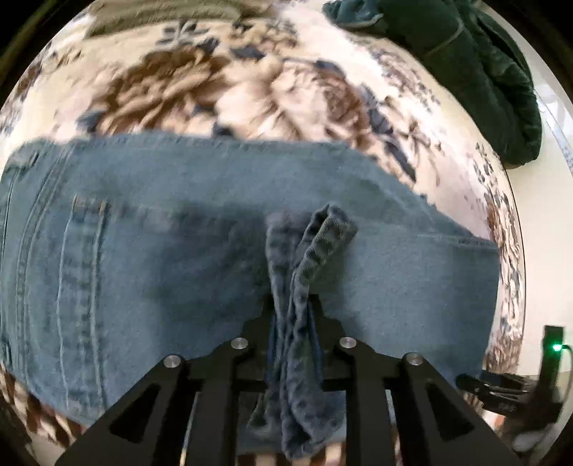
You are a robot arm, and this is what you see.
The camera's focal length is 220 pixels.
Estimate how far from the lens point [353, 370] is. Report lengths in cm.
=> 6.3 cm
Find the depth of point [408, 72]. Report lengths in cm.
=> 30.4 cm
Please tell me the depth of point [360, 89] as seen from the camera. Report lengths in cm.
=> 25.8 cm
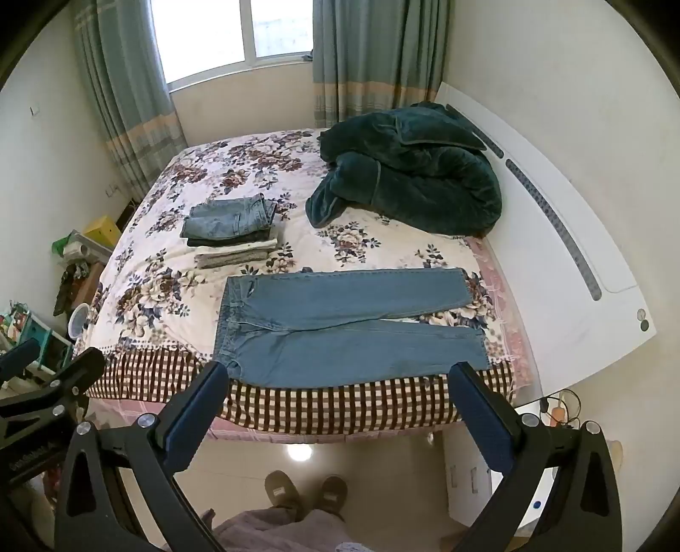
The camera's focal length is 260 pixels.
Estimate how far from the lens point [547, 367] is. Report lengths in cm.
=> 66.4 cm
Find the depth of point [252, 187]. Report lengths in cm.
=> 117.8 cm
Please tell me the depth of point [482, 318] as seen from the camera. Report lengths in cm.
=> 81.2 cm
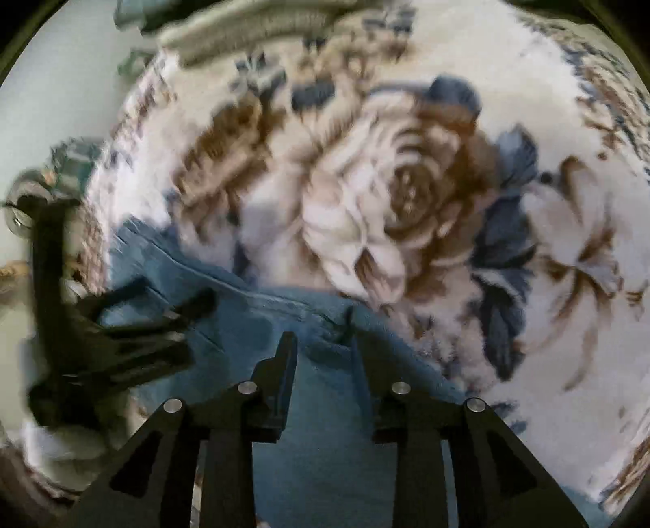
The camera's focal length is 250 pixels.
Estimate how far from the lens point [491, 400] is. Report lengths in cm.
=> 15.2 cm
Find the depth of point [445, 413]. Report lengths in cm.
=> 6.3 cm
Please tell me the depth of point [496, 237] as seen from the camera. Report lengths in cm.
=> 15.9 cm
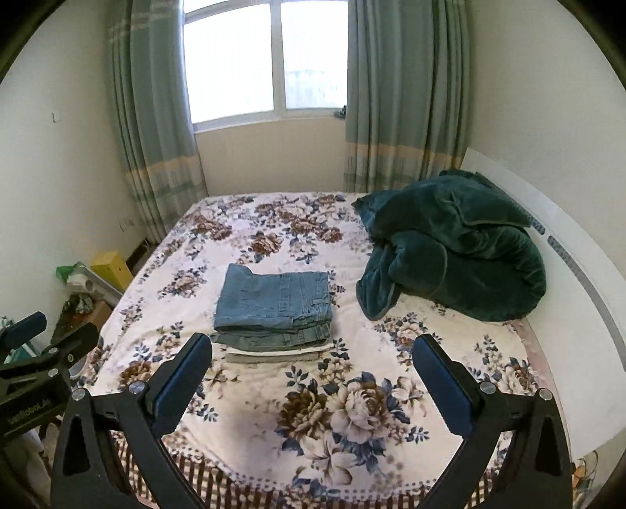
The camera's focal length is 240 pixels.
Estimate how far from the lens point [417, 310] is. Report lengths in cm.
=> 81.2 cm
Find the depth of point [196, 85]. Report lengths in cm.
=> 131.1 cm
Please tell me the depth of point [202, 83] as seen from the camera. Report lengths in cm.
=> 130.5 cm
